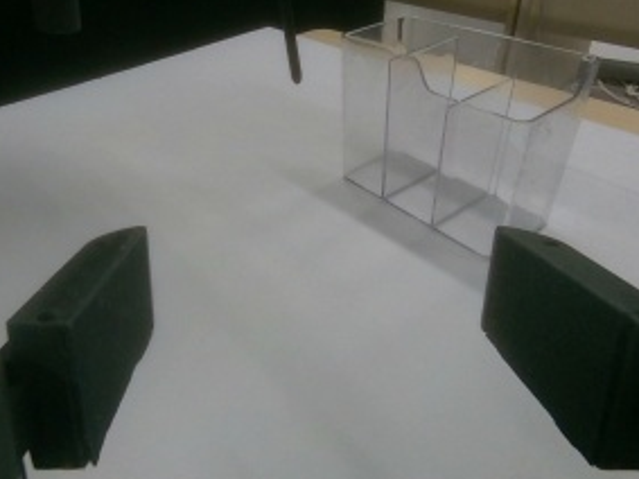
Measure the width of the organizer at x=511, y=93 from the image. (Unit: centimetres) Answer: 13.2 centimetres
